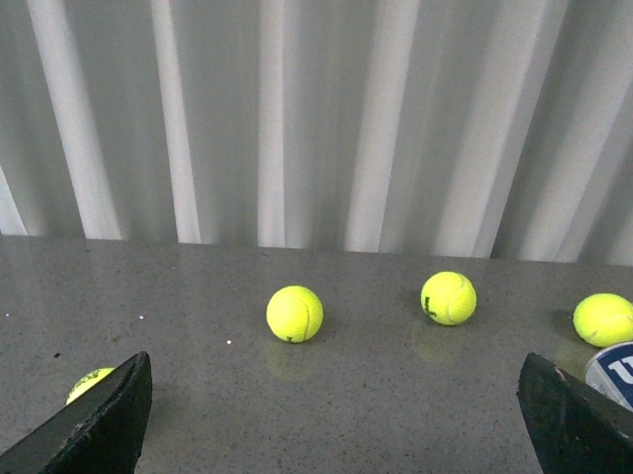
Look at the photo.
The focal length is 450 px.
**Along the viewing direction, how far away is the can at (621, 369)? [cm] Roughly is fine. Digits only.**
40

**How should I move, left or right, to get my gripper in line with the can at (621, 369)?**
right

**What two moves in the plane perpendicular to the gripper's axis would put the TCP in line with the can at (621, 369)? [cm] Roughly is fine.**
29 to the right; 20 down

